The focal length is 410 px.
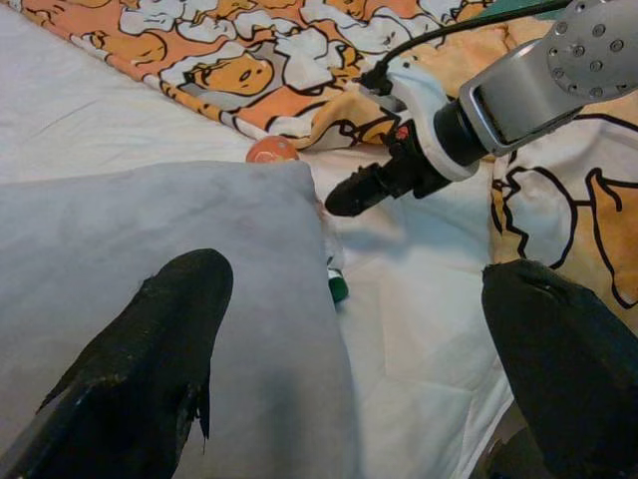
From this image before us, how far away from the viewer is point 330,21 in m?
0.672

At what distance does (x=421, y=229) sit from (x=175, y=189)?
0.814ft

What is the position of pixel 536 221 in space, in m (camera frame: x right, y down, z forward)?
(0.212, -0.021, 0.399)

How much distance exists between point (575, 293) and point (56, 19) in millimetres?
958

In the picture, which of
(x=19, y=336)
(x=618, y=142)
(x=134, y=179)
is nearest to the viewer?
(x=19, y=336)

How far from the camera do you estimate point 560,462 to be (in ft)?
0.230

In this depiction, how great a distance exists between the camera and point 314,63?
552 millimetres

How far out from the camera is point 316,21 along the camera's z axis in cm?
67.8

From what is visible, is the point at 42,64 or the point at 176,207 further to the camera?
the point at 42,64

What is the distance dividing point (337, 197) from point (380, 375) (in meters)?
0.149

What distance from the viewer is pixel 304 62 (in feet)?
1.825

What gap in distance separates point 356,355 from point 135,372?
0.287 m

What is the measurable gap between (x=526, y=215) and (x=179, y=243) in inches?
13.12

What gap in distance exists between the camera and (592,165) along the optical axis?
416 millimetres

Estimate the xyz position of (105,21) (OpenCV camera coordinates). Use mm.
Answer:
(-393, -402, 734)

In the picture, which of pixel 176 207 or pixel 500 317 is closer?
pixel 500 317

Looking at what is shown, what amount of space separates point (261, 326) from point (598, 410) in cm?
16.7

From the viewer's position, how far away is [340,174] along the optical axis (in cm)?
45.7

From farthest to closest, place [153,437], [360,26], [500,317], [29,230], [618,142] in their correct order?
[360,26] → [618,142] → [29,230] → [500,317] → [153,437]

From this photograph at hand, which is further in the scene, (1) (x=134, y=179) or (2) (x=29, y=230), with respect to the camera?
(1) (x=134, y=179)

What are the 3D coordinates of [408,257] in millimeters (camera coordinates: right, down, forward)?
(82, 15, 389)

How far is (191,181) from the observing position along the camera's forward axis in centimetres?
25.6

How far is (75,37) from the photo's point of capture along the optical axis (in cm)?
70.1
